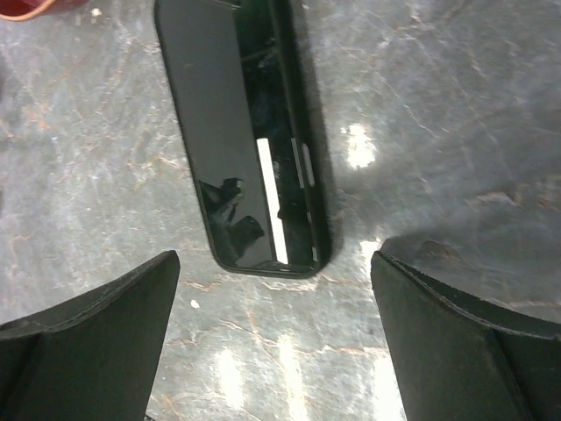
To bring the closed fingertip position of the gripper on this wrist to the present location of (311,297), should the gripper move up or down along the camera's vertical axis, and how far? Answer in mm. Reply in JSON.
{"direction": "down", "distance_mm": 24}

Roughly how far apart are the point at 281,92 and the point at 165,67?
0.246 feet

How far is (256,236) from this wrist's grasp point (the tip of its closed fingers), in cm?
2.9

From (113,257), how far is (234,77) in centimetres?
21.1

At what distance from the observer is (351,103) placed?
0.14 m

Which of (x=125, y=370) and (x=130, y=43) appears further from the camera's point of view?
(x=130, y=43)

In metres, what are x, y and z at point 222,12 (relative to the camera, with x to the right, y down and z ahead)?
(-0.025, -0.087, 0.150)

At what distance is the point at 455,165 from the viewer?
0.12m

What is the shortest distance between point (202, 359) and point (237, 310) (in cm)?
6.9

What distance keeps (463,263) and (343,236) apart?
50mm

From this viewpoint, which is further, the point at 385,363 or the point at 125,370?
the point at 385,363

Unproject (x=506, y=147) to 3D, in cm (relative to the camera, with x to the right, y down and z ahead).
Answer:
(7.6, -2.1, 11.4)

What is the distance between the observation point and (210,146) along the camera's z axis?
0.577 feet

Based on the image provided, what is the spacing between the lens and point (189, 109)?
17.7 cm

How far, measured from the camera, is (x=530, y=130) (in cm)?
10.9

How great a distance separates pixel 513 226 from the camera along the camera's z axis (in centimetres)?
11.9

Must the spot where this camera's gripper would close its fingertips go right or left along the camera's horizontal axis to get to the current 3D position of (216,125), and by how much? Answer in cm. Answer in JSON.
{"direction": "left", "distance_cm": 2.9}

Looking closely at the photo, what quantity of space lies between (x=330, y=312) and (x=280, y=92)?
0.359 ft

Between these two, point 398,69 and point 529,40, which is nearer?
point 529,40

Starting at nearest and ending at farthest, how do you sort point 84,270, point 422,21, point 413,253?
point 422,21, point 413,253, point 84,270

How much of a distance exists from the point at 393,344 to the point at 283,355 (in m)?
0.10

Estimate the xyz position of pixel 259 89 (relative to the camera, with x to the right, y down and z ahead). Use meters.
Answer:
(-0.009, -0.053, 0.149)

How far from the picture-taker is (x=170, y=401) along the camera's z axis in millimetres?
307

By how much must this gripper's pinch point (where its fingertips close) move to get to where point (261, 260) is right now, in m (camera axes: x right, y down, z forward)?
(-0.007, 0.005, 0.028)

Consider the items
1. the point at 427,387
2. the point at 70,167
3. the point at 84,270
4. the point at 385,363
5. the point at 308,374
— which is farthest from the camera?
the point at 84,270

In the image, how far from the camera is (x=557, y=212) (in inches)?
4.36

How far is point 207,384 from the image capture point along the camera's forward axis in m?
0.26
